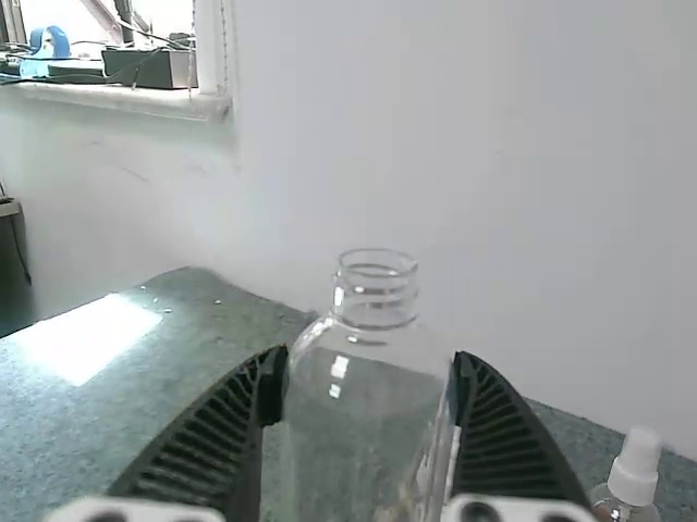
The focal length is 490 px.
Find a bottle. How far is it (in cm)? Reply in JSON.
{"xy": [368, 418], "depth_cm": 11.8}
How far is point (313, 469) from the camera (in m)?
0.13
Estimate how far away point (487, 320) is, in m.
0.58
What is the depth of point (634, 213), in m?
0.46
